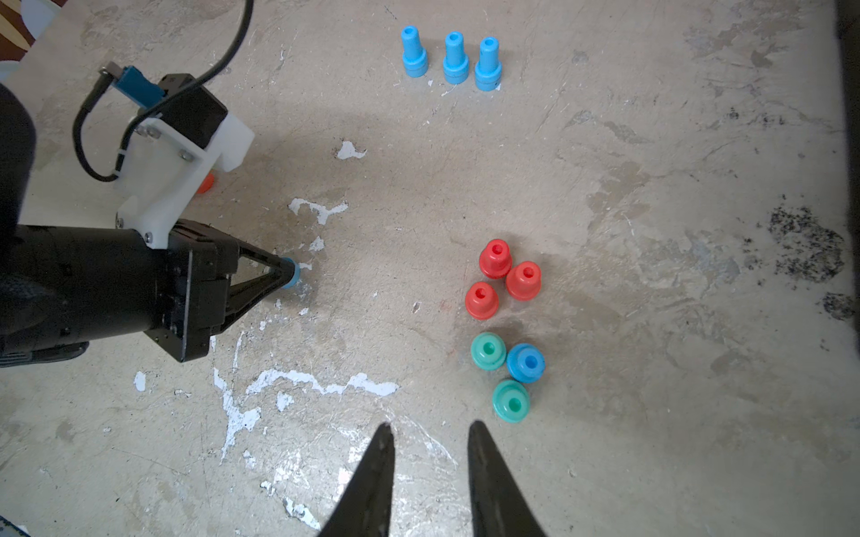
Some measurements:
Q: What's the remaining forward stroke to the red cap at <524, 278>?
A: 0.125 m.
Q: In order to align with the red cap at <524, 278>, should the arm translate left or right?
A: I'm going with right.
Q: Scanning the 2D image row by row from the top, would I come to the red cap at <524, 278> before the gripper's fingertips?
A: Yes.
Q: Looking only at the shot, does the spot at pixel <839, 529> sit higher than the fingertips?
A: No.
